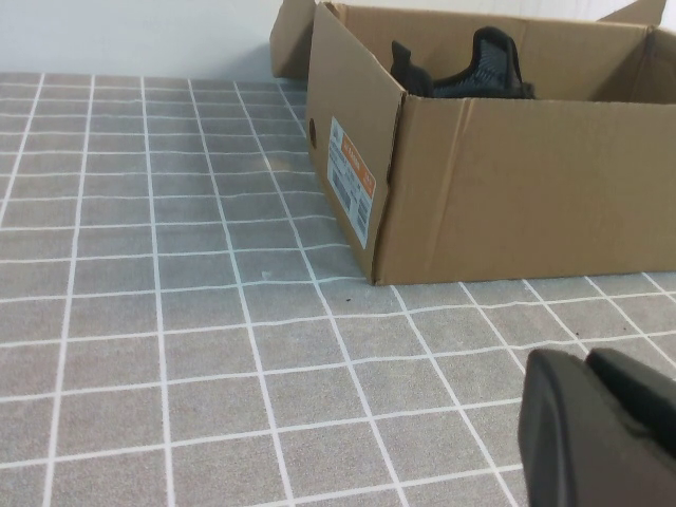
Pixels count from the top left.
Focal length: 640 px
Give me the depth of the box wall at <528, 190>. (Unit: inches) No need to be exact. 15 in
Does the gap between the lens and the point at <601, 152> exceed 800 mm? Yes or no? No
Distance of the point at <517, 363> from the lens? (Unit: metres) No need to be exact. 0.36 m
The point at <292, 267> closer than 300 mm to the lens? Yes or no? No
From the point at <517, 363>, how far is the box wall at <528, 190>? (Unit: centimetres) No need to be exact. 11 cm
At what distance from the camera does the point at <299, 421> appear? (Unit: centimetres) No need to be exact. 31 cm
